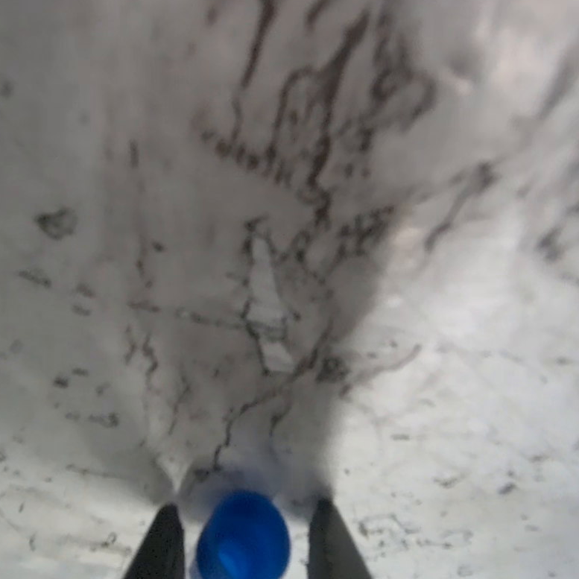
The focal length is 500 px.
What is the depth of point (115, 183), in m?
0.05
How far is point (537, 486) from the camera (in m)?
0.08
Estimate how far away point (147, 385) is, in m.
0.07
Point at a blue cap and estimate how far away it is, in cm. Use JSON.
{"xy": [254, 556], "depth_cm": 8.4}
